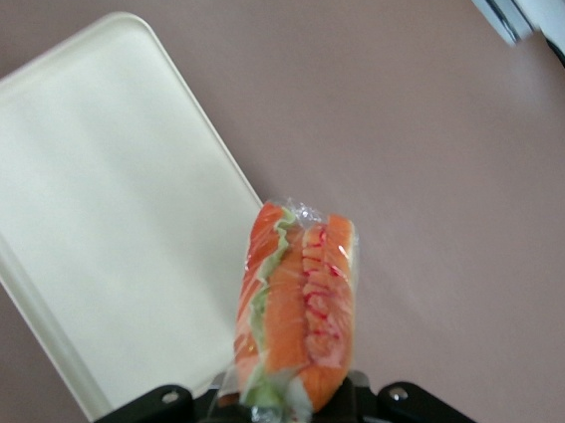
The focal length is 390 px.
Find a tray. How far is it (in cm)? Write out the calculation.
Position in the image: (101, 208)
Endpoints: (8, 294), (230, 154)
Span in pixels = sqrt((230 - 8)^2 + (294 - 154)^2) = 262 px
Actual span ≈ 27.3 cm
Depth = focal length * actual span / span in pixels = 390 * 27.3 / 262 = 40.6 cm
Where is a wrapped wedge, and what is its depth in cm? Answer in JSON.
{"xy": [296, 303], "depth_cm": 13.5}
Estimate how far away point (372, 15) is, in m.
0.414
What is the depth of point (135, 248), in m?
0.400
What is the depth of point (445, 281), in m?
0.411
